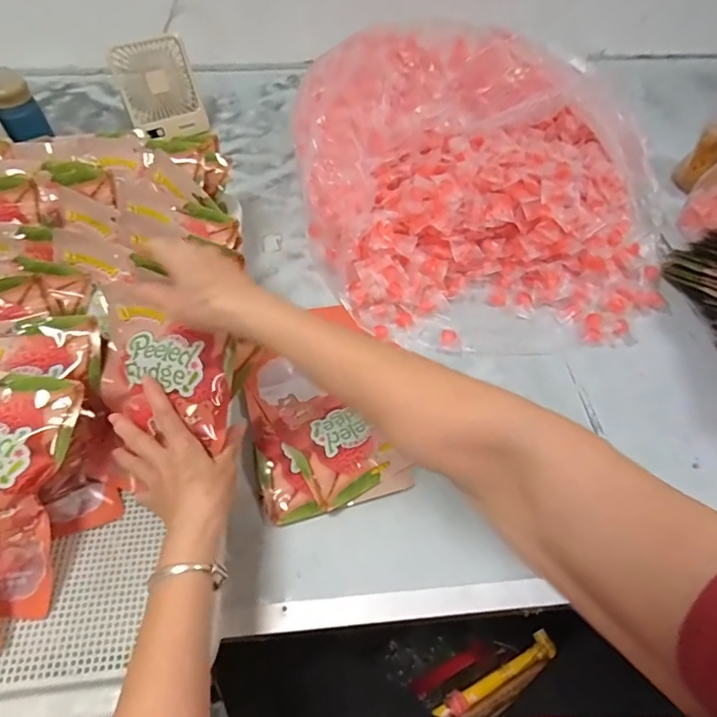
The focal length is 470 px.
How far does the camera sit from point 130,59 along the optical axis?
2.657 feet

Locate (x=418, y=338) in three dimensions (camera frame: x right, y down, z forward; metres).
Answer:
(0.080, -0.027, 0.635)

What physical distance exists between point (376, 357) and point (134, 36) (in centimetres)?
109.7

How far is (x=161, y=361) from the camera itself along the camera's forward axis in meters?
0.45

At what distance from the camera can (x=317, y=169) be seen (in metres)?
0.66

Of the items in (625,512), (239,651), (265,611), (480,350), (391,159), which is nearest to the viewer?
(625,512)

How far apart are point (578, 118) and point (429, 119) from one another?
0.26 meters

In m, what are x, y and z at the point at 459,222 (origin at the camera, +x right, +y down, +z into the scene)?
(0.141, -0.191, 0.662)

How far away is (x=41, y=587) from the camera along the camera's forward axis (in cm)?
42.4

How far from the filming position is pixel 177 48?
0.84 metres

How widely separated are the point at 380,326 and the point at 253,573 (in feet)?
1.08

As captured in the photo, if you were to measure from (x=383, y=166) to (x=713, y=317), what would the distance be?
50.8cm

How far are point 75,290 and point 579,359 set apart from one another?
0.60 meters

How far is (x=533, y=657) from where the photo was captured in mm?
555

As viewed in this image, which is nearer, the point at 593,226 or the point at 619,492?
the point at 619,492

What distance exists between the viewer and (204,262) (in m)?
0.36

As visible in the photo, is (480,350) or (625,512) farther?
(480,350)

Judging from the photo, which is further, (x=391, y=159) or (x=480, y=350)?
(x=391, y=159)

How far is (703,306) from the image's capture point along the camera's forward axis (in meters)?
0.64

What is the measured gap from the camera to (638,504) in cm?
24.0

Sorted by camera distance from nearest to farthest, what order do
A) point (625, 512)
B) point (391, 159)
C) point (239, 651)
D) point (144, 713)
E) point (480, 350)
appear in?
point (625, 512)
point (144, 713)
point (239, 651)
point (480, 350)
point (391, 159)

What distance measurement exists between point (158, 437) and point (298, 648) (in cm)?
27.4

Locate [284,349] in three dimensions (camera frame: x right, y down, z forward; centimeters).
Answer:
(-5.2, -0.6, 33.1)
